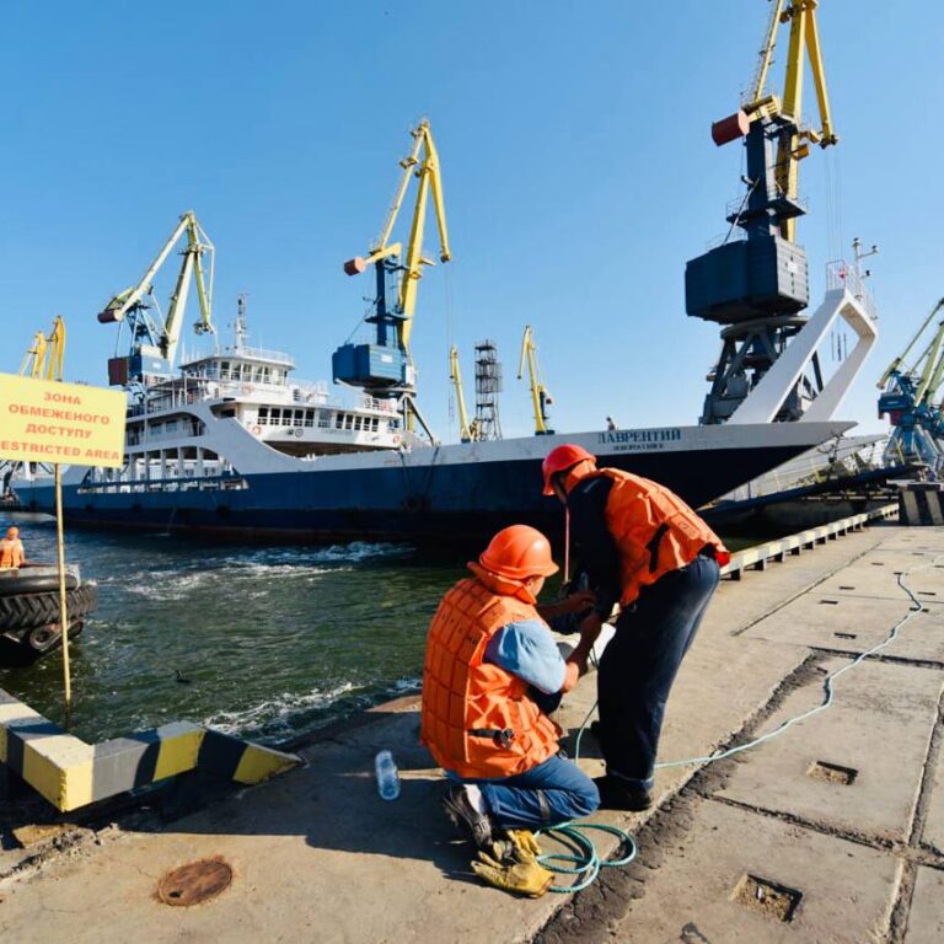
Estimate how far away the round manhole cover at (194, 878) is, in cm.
202.5
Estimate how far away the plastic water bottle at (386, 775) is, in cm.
252.3
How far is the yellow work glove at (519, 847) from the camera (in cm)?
208.8
